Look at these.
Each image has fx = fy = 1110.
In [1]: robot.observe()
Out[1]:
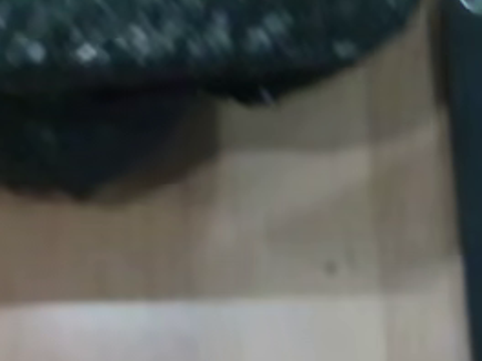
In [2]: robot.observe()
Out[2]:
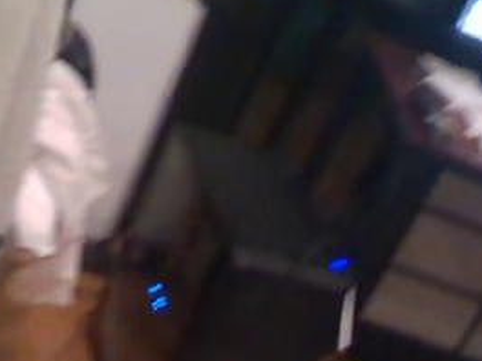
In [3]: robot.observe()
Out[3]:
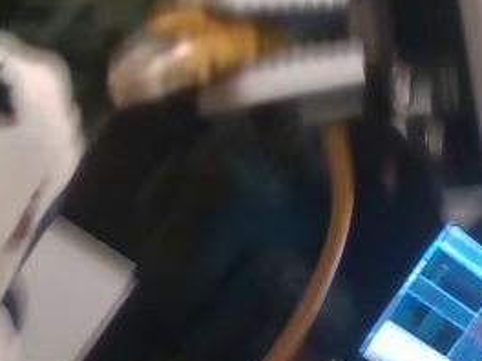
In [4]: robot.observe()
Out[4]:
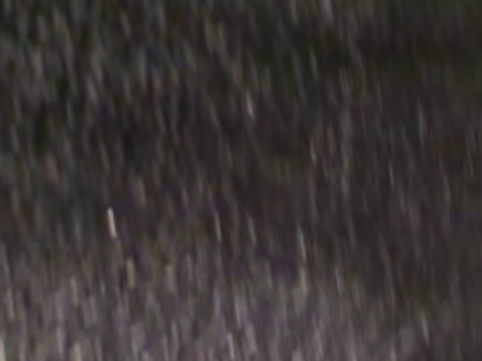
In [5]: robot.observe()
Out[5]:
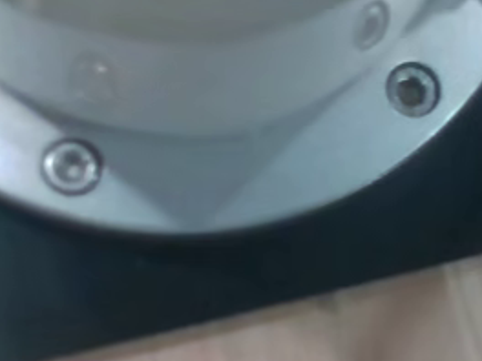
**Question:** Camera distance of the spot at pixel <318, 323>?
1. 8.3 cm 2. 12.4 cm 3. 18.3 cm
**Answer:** 3. 18.3 cm

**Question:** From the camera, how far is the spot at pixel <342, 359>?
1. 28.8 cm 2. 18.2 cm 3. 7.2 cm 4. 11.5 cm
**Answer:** 2. 18.2 cm

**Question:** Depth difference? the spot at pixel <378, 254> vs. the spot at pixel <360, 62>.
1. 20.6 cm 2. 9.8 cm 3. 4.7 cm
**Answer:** 3. 4.7 cm

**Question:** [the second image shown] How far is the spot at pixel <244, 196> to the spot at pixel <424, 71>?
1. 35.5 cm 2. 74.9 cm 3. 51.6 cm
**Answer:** 3. 51.6 cm

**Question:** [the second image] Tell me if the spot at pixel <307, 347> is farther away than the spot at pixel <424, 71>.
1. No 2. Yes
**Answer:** 1. No

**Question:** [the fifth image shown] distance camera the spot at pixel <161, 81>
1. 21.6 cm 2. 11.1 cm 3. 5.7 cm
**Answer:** 2. 11.1 cm

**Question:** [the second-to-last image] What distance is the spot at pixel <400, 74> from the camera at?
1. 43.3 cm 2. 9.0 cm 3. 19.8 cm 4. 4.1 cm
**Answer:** 1. 43.3 cm

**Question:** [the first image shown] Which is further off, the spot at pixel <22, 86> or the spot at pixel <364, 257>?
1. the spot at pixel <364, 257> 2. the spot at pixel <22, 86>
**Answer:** 1. the spot at pixel <364, 257>

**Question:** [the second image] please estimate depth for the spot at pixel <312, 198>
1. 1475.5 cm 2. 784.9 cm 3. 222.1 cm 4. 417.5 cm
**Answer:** 3. 222.1 cm

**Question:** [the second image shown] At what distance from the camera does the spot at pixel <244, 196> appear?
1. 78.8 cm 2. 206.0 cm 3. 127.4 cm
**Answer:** 2. 206.0 cm

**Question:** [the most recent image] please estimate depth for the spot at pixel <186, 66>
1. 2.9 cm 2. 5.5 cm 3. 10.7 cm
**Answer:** 3. 10.7 cm

